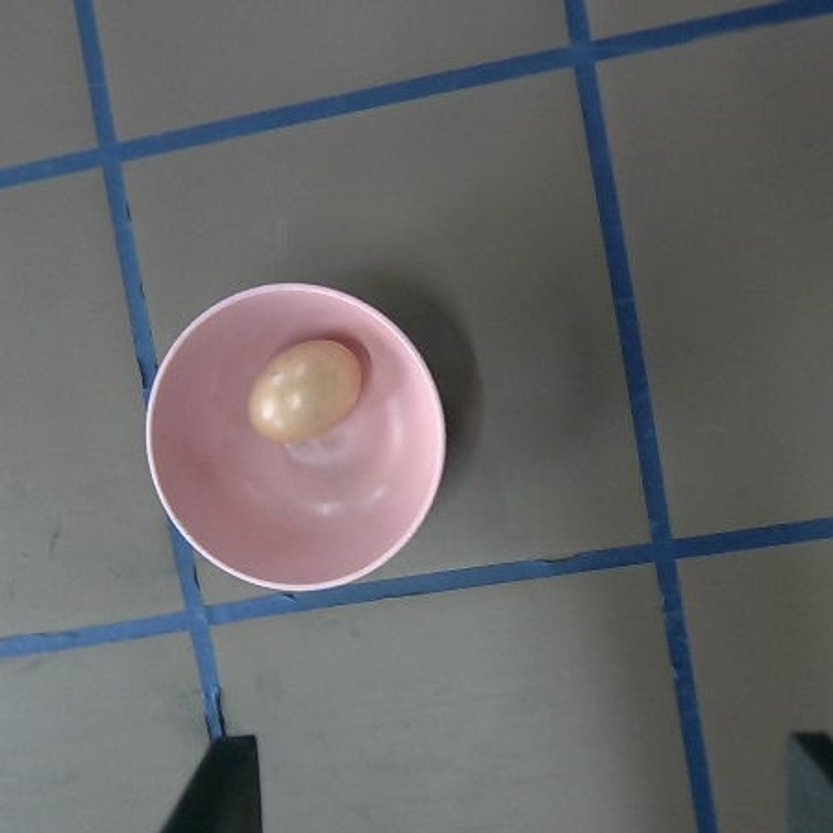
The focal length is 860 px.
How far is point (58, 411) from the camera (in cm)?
44.8
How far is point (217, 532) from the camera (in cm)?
39.3
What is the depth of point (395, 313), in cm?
42.4
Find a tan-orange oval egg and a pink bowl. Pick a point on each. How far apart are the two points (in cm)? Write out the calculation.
Tan-orange oval egg: pixel (306, 389), depth ≈ 39.5 cm
Pink bowl: pixel (289, 517), depth ≈ 41.8 cm
Difference in the image plane ≈ 6.2 cm
Depth difference = 41.8 − 39.5 = 2.3 cm
Total distance = √(difference in the image plane² + depth difference²) = √(6.2² + 2.3²) = 6.6 cm
